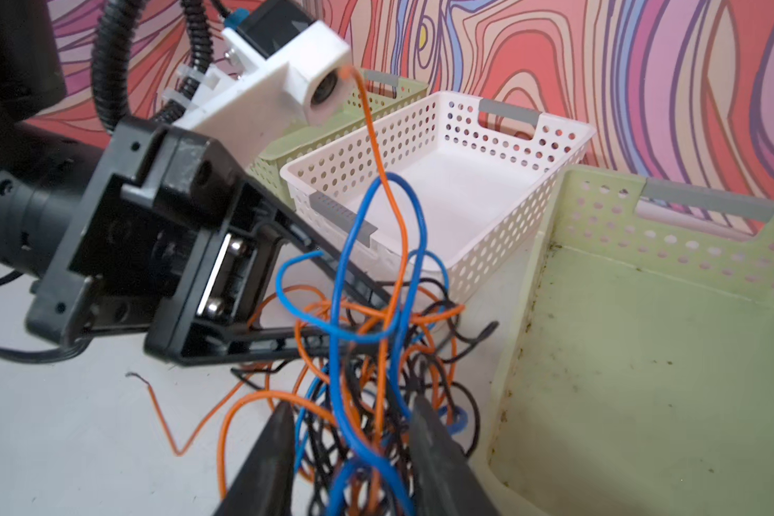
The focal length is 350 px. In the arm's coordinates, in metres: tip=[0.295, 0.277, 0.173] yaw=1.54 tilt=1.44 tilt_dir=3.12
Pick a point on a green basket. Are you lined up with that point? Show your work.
Green basket: at (680, 410)
Where the gripper would land if it went straight down: (342, 416)
Gap right in the image: about 0.216 m
Gap up in the image: about 0.075 m
Image right, in the arm's axes = (cos(yaw), sin(yaw)) = (cos(1.54), sin(1.54)) = (0.031, 1.000)
Image up, in the arm's axes = (-sin(yaw), cos(yaw)) = (-1.000, 0.031)
Move = gap right * image right + gap up * image up = 0.216 * (0.031, 1.000) + 0.075 * (-1.000, 0.031) = (-0.068, 0.218) m
New position = tip + move = (0.295, 0.277) + (-0.068, 0.218) = (0.227, 0.495) m
Length of the move = sqrt((-0.068)^2 + 0.218^2) = 0.228 m
Lined up (within 0.02 m)? 0.228 >= 0.02, so no
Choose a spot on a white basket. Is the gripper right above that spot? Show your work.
White basket: at (477, 174)
Where the gripper would land if it went straight down: (342, 416)
Gap right in the image: about 0.174 m
Gap up in the image: about 0.375 m
Image right, in the arm's axes = (cos(yaw), sin(yaw)) = (cos(1.54), sin(1.54)) = (0.031, 1.000)
Image up, in the arm's axes = (-sin(yaw), cos(yaw)) = (-1.000, 0.031)
Move = gap right * image right + gap up * image up = 0.174 * (0.031, 1.000) + 0.375 * (-1.000, 0.031) = (-0.370, 0.186) m
New position = tip + move = (0.295, 0.277) + (-0.370, 0.186) = (-0.075, 0.463) m
Length of the move = sqrt((-0.370)^2 + 0.186^2) = 0.414 m
Lined up (within 0.02 m)? 0.414 >= 0.02, so no
